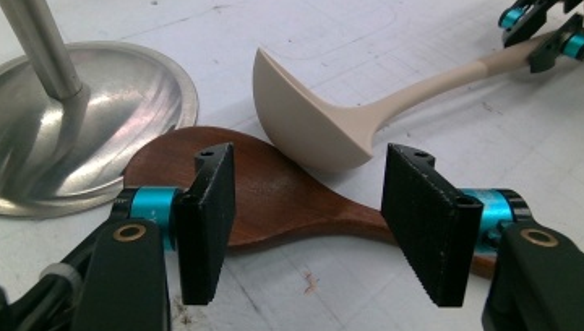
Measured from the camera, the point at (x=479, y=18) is 0.343 m away.
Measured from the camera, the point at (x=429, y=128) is 0.240 m away.
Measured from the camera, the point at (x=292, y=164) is 0.198 m away.
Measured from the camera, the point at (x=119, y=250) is 0.061 m away.
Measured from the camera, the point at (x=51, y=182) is 0.175 m away.
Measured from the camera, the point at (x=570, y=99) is 0.278 m away.
